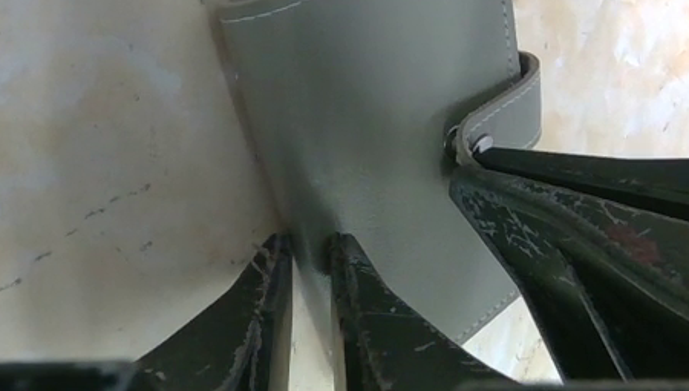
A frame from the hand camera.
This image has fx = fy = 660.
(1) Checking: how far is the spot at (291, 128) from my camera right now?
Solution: 138 mm
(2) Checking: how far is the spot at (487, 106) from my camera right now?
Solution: 163 mm
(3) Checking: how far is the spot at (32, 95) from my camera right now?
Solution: 112 mm
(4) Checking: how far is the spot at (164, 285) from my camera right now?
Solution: 137 mm
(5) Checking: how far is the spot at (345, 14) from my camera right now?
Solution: 137 mm
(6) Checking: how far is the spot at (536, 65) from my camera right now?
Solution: 177 mm
